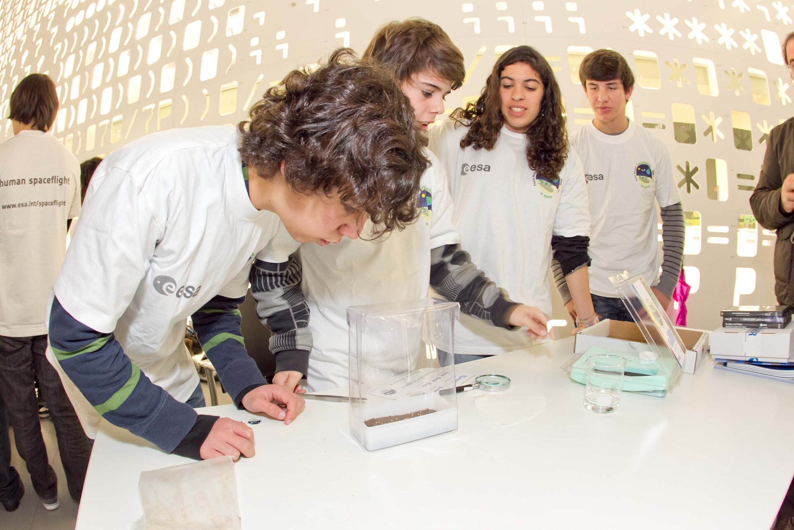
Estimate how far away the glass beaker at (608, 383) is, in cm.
94.9
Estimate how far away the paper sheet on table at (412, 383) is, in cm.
82.2
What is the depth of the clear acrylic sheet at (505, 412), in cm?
89.8
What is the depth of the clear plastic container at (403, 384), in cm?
79.6
